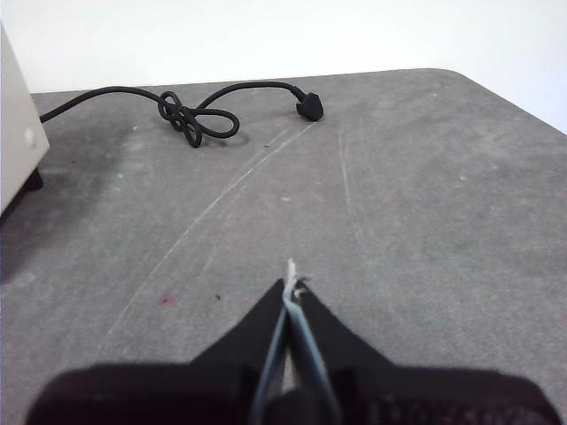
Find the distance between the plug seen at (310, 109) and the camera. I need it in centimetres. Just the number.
55.0
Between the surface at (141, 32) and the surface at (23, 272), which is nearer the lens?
surface at (23, 272)
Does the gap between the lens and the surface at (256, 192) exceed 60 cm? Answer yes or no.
no
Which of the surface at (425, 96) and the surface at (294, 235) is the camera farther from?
surface at (425, 96)
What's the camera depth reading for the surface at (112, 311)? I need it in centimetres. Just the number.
27.6
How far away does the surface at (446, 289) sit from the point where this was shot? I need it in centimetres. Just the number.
28.7
